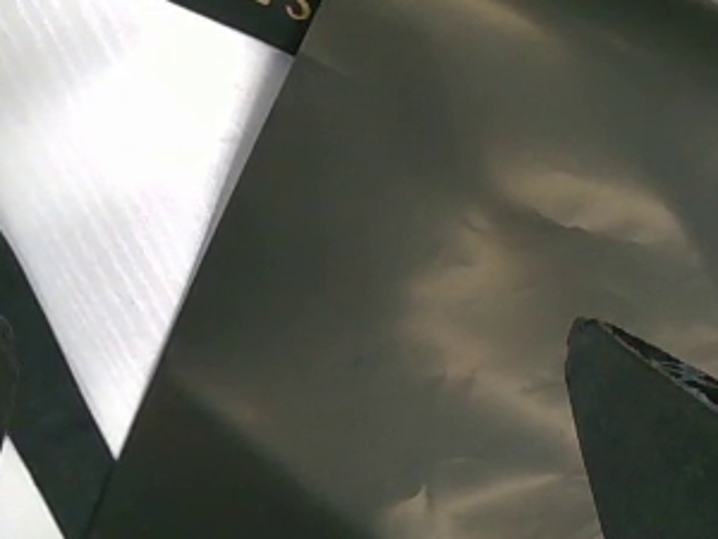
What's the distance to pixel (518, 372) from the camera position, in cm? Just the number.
31.0

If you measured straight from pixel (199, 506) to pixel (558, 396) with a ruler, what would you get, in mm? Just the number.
123

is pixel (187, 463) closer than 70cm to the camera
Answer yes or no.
Yes

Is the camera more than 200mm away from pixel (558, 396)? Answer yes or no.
Yes

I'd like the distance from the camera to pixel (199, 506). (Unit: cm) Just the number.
29.9

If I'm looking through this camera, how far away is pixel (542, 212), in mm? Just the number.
290

